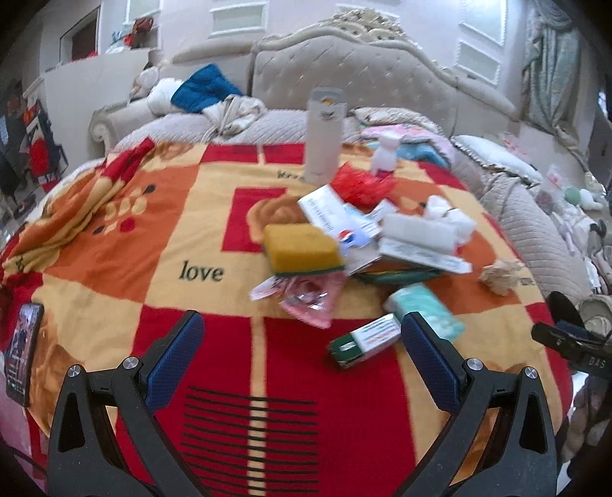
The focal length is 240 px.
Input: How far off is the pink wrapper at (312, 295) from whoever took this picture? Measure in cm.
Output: 20.8 cm
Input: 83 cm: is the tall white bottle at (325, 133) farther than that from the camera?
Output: nope
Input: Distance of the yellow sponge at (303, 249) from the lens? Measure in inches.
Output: 8.0 in
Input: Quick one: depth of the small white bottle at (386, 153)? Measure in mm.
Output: 383 mm
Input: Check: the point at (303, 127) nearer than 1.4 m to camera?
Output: yep
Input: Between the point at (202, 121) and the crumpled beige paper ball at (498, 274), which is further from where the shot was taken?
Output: the point at (202, 121)
